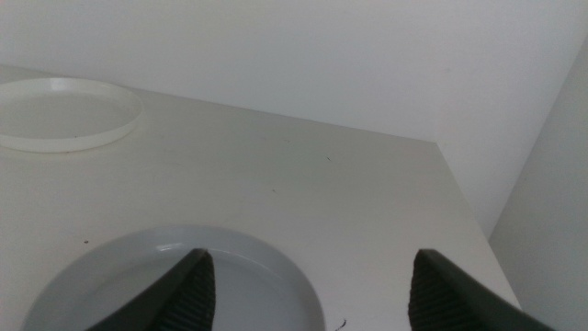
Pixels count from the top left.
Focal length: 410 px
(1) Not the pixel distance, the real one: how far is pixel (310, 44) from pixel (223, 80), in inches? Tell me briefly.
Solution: Measured point to point, pixel (310, 44) and pixel (223, 80) are 5.7 in apart.
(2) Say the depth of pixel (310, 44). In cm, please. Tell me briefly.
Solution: The depth of pixel (310, 44) is 59.7 cm.
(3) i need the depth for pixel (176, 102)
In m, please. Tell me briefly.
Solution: Seen from the camera, pixel (176, 102) lies at a depth of 0.633 m.
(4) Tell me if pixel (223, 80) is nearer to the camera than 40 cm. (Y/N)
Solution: N.
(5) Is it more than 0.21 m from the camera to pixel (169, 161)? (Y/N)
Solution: Y.
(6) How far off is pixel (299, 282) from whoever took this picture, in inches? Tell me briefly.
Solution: In camera coordinates, pixel (299, 282) has a depth of 12.3 in.
